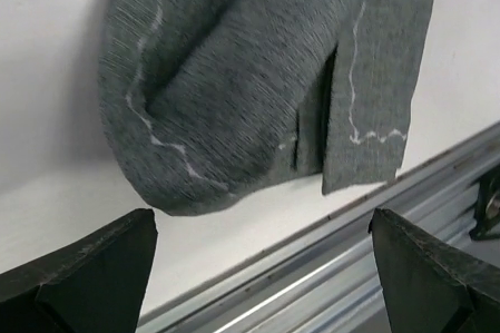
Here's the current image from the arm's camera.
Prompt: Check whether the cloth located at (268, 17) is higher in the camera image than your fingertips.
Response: Yes.

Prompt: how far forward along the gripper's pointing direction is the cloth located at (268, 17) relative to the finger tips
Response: 6.5 cm ahead.

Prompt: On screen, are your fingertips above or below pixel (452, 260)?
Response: The fingertips appear above pixel (452, 260) in the frame.

